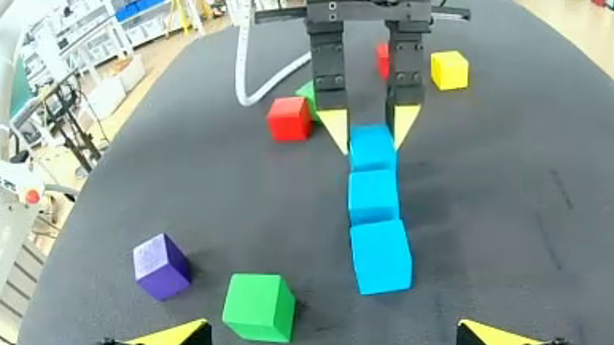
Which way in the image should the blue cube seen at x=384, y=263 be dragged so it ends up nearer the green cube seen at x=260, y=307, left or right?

Left

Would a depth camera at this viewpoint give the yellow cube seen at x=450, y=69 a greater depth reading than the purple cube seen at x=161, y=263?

Yes

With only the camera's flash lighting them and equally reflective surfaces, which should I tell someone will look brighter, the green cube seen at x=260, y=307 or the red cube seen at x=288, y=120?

The green cube

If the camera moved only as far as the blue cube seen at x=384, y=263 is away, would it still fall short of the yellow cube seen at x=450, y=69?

Yes

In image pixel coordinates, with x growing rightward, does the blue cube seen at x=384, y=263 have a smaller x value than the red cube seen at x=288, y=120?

No

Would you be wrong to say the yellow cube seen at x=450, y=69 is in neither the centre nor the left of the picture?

No

